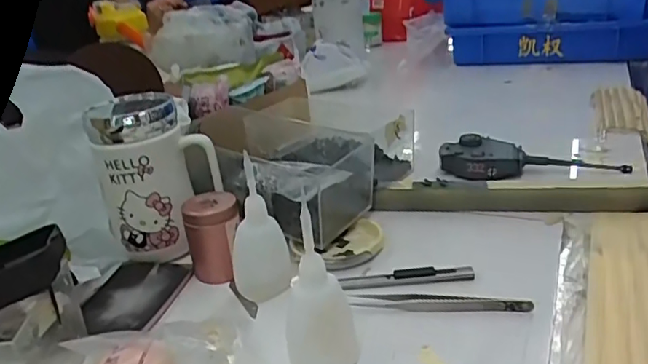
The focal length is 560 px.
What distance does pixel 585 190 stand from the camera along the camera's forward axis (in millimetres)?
500

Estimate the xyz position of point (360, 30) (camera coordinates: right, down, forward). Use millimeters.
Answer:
(72, -304, 1127)

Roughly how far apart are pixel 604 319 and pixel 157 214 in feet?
1.147

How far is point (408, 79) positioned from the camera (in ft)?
3.542

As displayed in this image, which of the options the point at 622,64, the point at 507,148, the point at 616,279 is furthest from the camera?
the point at 622,64

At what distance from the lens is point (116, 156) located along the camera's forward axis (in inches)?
17.96

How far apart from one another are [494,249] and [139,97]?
0.334m

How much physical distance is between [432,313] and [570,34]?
32.71 inches

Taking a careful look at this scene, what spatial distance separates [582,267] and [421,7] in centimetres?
103.8

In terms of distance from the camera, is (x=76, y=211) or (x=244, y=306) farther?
(x=76, y=211)

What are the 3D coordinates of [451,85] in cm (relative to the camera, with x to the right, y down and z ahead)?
(23.4, -17.7, 103.4)

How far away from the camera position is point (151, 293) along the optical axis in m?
0.450

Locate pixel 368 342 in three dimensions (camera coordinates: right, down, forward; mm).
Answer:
(30, 108, 378)

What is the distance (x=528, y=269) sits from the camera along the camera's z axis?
0.446 meters

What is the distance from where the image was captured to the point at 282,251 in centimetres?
43.7

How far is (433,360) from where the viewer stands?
1.174ft

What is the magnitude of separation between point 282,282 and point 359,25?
2.625ft

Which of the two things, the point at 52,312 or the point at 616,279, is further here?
the point at 616,279

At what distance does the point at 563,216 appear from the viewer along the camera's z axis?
50.8cm

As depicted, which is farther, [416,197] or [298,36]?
[298,36]

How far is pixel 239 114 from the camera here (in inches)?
24.50

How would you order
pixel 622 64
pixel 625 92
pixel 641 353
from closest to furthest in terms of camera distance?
pixel 641 353
pixel 625 92
pixel 622 64

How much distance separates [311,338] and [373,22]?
1112mm
